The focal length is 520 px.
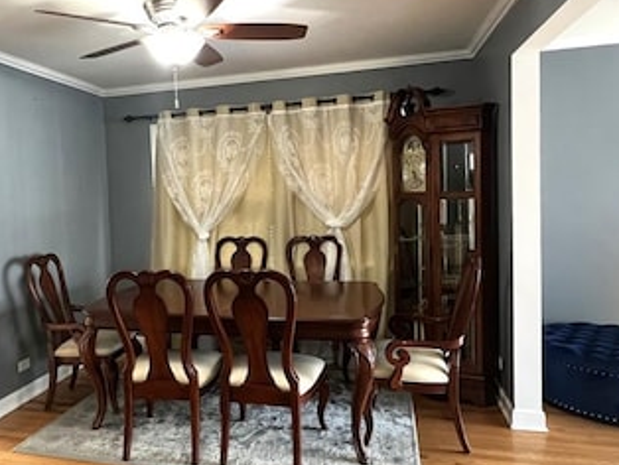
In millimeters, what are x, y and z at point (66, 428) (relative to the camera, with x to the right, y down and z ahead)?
(-1514, 1203, 3020)

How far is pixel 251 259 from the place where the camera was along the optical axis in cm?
413

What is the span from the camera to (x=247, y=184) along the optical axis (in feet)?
14.2

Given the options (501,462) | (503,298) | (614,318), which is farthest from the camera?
(614,318)

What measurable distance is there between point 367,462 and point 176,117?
3.04 meters

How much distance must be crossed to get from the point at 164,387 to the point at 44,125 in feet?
7.44

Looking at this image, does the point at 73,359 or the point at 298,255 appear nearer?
the point at 73,359

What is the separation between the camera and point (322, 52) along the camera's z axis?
3795mm

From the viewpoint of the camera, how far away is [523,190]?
3.12 metres

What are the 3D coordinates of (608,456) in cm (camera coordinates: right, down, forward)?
(150, 115, 298)

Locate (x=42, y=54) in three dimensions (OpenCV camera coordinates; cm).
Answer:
(-184, -122, 328)

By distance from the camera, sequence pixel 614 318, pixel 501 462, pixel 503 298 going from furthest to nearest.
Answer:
pixel 614 318
pixel 503 298
pixel 501 462

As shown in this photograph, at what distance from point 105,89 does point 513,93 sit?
10.6ft

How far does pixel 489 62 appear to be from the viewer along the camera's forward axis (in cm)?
365

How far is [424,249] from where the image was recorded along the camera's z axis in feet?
12.2

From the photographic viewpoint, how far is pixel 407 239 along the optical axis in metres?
3.98

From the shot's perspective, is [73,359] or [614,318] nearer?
[73,359]

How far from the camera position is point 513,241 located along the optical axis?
316 cm

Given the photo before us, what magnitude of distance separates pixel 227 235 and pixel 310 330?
1.86 metres

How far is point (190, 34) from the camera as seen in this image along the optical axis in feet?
7.99

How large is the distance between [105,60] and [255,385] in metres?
2.50

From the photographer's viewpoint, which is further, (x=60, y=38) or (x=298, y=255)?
(x=298, y=255)

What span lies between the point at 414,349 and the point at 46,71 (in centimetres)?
323
